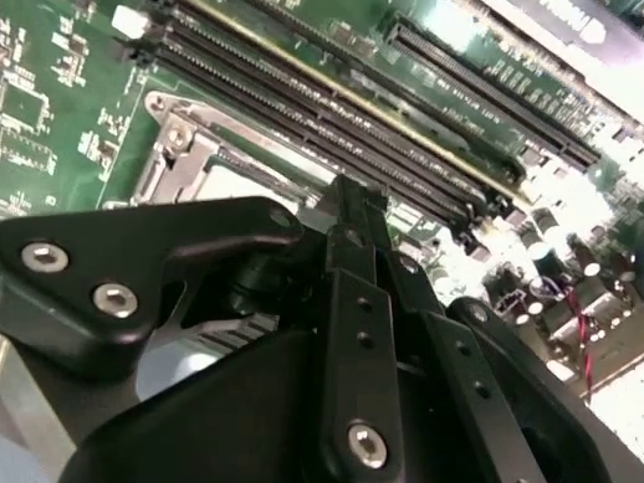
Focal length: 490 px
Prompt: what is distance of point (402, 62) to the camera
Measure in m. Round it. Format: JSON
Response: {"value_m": 0.17}

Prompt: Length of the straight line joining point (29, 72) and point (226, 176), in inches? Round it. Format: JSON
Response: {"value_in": 3}

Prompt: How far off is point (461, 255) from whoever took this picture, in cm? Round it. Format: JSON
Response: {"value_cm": 22}

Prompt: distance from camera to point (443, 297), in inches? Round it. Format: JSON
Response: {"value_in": 9}

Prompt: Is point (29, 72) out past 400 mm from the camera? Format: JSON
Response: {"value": false}

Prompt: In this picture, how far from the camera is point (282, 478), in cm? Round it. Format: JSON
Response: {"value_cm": 6}

